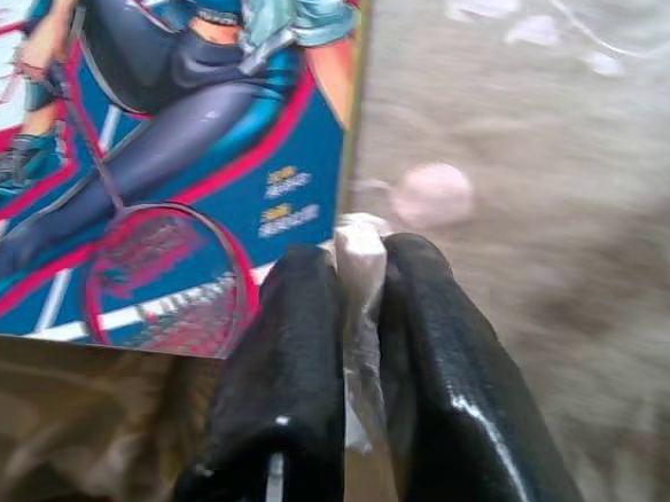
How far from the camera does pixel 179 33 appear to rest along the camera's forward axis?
0.14 metres

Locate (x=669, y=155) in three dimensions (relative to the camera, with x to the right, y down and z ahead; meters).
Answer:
(0.090, -0.026, 0.121)

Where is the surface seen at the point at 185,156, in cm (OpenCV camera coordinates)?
(-4.2, -2.6, 12.7)

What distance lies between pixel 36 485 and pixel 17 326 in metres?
0.06

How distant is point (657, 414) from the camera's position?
0.350 ft

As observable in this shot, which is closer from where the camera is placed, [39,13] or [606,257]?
[606,257]

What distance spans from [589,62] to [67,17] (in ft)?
0.55

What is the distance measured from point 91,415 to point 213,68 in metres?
0.10

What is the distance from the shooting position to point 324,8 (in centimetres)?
14.0

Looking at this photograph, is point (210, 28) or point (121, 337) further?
point (210, 28)

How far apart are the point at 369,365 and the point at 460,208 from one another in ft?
0.17

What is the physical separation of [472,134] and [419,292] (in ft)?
0.24

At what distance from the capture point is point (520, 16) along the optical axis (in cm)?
14.3

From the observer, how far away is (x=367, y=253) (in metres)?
0.11

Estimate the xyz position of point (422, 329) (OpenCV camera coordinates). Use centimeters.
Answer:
(1.2, 1.1, 6.6)

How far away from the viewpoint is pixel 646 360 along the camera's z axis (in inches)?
4.29

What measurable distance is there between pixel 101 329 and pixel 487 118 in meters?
0.12

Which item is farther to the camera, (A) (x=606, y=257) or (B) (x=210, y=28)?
(B) (x=210, y=28)

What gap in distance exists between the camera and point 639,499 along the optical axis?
0.11m

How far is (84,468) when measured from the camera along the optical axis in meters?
0.14

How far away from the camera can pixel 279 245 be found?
0.374 ft
